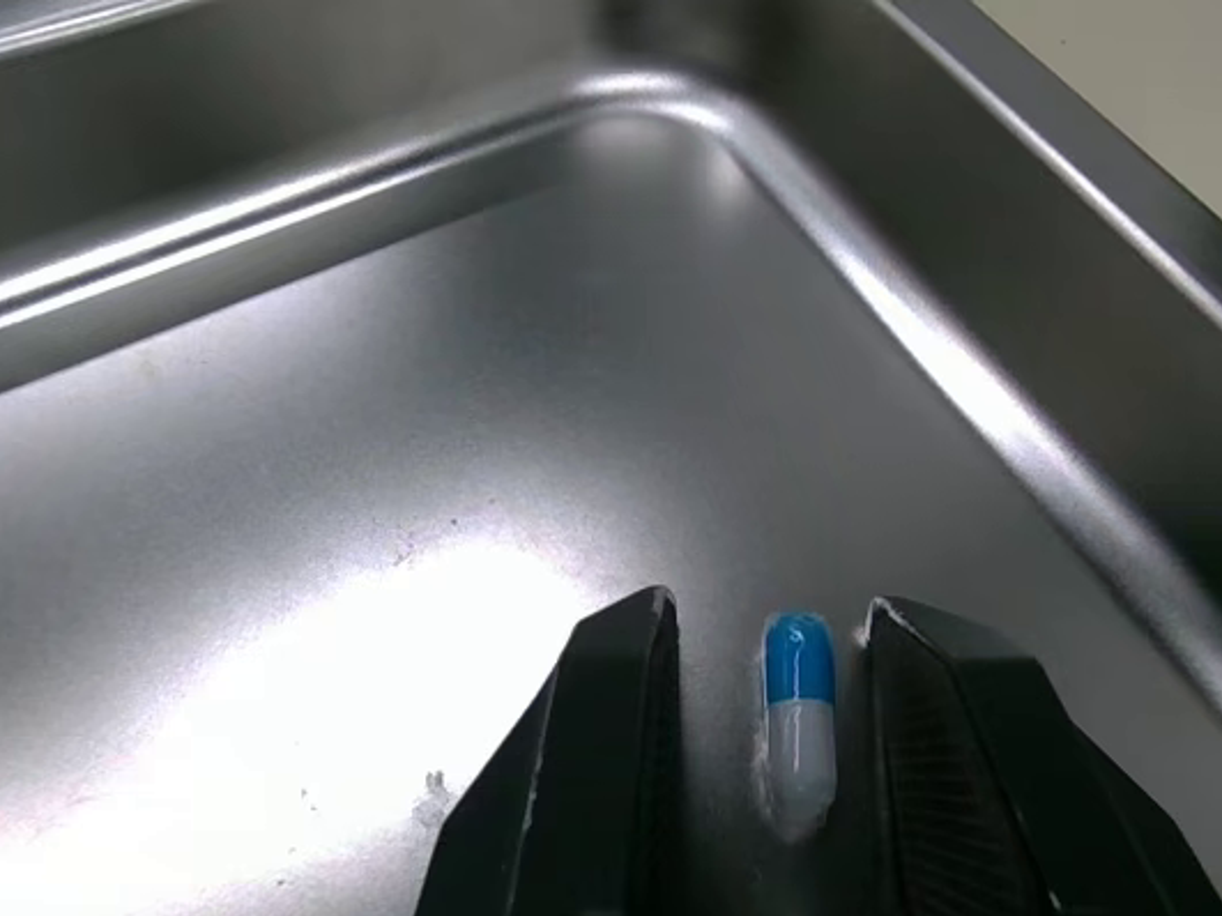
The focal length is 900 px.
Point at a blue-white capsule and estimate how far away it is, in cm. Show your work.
Location: (799, 680)
Opposite edges: (797, 613), (802, 836)
Apparent size = sqrt((802 - 797)^2 + (836 - 613)^2) = 223 px
Actual size ≈ 2.4 cm
Distance = focal length * actual size / apparent size = 900 * 2.4 / 223 = 9.7 cm
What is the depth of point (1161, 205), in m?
0.105
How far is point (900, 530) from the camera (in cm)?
11.4
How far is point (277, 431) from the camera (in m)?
0.116
